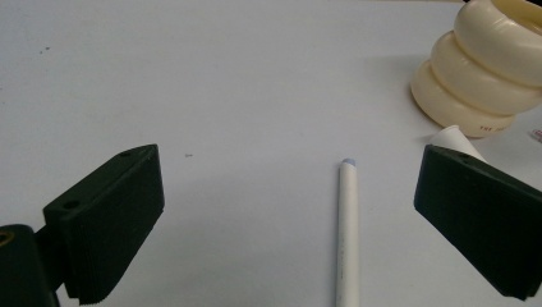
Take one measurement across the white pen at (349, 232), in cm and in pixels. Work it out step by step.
True span ≈ 1.3 cm
Opposite edges: (338, 232), (358, 232)
Apparent span = 358 - 338 = 20 px
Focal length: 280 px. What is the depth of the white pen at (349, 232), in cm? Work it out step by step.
Distance = focal length · true span / apparent span = 280 · 1.3 / 20 = 18.2 cm
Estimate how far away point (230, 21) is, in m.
0.308
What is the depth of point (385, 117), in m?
0.265
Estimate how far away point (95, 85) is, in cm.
21.0
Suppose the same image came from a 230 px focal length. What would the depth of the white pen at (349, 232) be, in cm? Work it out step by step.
Distance = focal length · true span / apparent span = 230 · 1.3 / 20 = 14.9 cm
